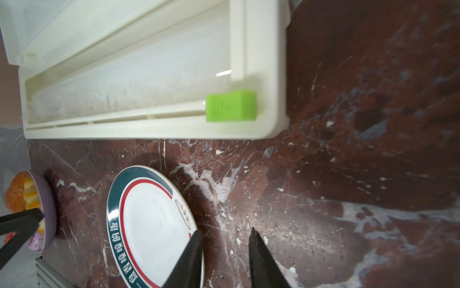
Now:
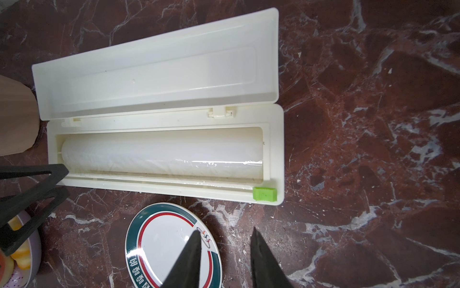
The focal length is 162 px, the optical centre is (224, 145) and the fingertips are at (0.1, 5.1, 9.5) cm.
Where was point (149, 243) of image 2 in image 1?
[131, 218]
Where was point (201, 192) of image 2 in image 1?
[149, 128]
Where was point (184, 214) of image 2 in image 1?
[161, 182]
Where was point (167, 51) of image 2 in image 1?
out of view
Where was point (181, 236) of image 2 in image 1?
[160, 211]
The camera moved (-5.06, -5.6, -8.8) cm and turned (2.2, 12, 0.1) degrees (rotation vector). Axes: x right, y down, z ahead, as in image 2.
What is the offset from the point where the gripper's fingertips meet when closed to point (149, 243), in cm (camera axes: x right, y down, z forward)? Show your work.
In image 1: (131, 218)
Lens distortion: small
With the camera's turn undone = (131, 218) rotated by (-2.2, -12, -0.1) degrees = (76, 239)
Parallax in x = 76 - 149 = -73 px
Pixels from centre = 76 - 224 = -148 px
Depth = (focal length * move right - pixels from centre * move ahead) / parallax = (162 * (-5.06) - (-148) * (-8.8)) / (-73) = (-819.72 - 1302.4) / (-73) = -2122.12 / (-73) = 29.1 cm
Right of the camera ≈ -13.5 cm
Down from the camera ≈ 16.6 cm
From the fingertips = (right, down, depth) - fingertips = (-13.5, 16.6, 29.1) - (0.1, 5.1, 9.5) = (-13.6, 11.5, 19.6) cm
If I closed now, would that point be between the fingertips? no
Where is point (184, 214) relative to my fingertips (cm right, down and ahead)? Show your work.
In image 1: (161, 182)
Lens distortion: small
With the camera's turn undone = (161, 182) rotated by (-2.2, -12, -0.1) degrees = (117, 193)
Parallax in x = 117 - 184 = -67 px
Pixels from centre = 117 - 224 = -107 px
Depth = (focal length * move right - pixels from centre * move ahead) / parallax = (162 * (-5.06) - (-107) * (-8.8)) / (-67) = (-819.72 - 941.6) / (-67) = -1761.32 / (-67) = 26.3 cm
Right of the camera ≈ -6.5 cm
Down from the camera ≈ 10.5 cm
From the fingertips = (right, down, depth) - fingertips = (-6.5, 10.5, 26.3) - (0.1, 5.1, 9.5) = (-6.6, 5.4, 16.8) cm
If I closed now, would that point be between the fingertips? no
